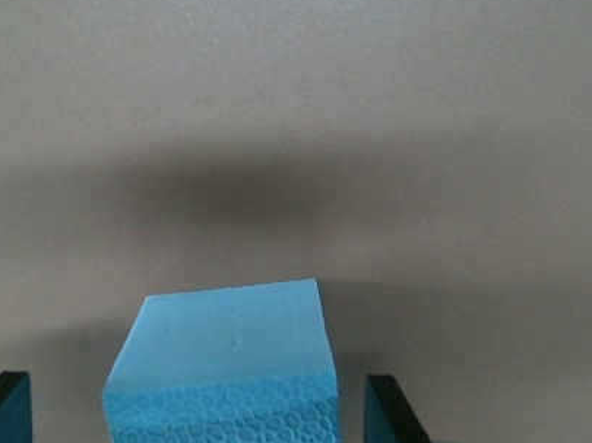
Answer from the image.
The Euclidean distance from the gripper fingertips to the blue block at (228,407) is 3.7 cm.
